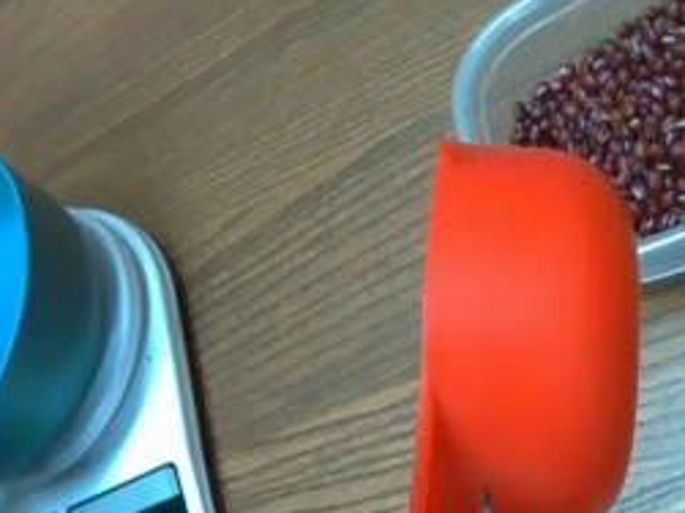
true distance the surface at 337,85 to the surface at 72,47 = 21 cm.
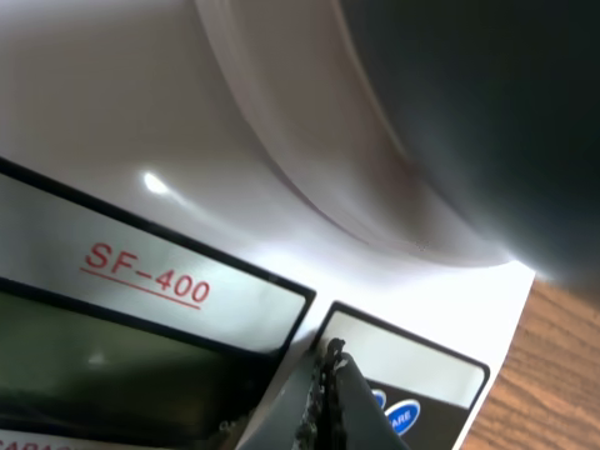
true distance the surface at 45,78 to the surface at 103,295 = 4 cm.
